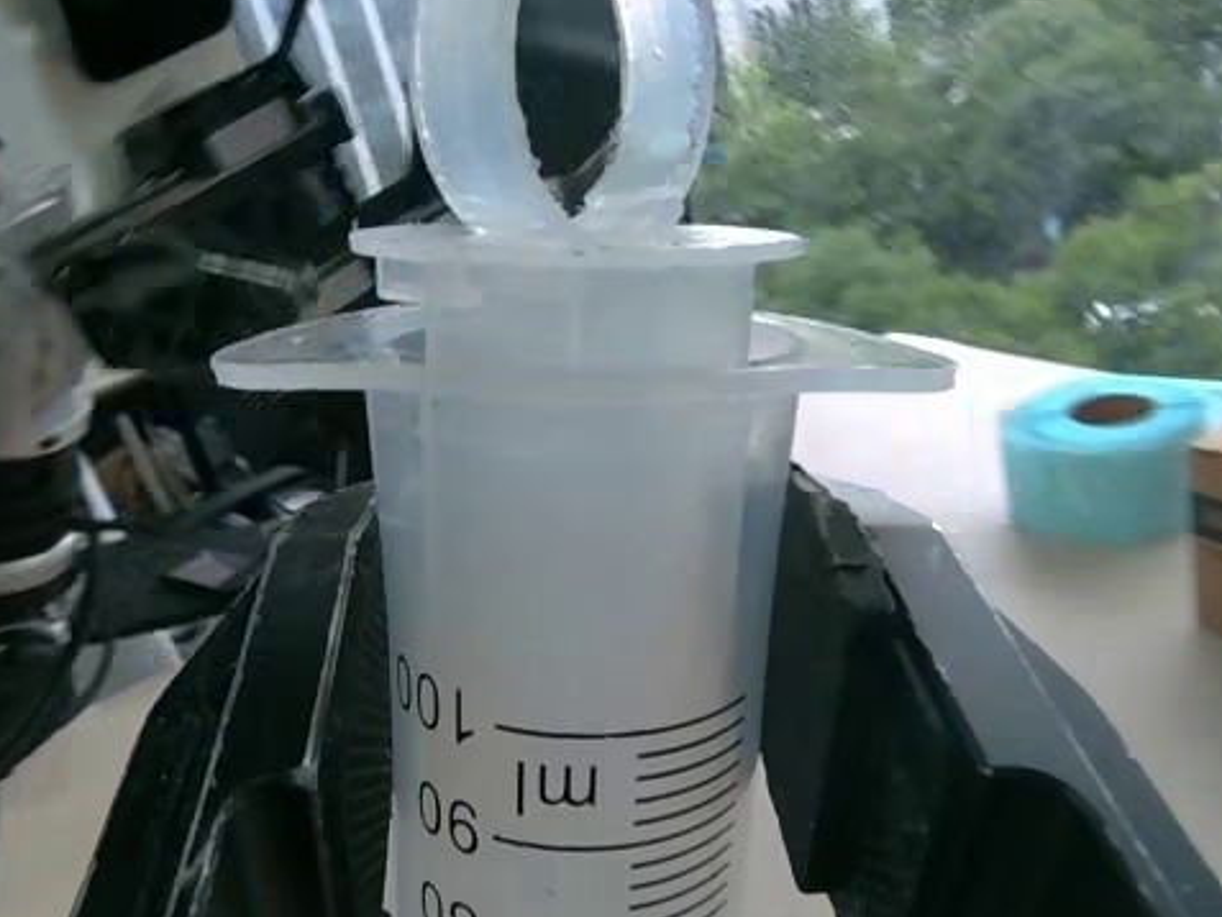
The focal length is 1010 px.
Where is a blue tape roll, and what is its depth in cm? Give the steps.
Location: (1100, 459)
Edges: (1130, 546), (1142, 378)
Size in pixels = sqrt((1142 - 1130)^2 + (546 - 378)^2) = 168 px
Real size ≈ 8.0 cm
Depth = focal length * real size / size in pixels = 1010 * 8.0 / 168 = 48.1 cm
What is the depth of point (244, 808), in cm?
5.8
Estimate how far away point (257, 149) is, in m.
0.197
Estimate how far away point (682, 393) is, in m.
0.073
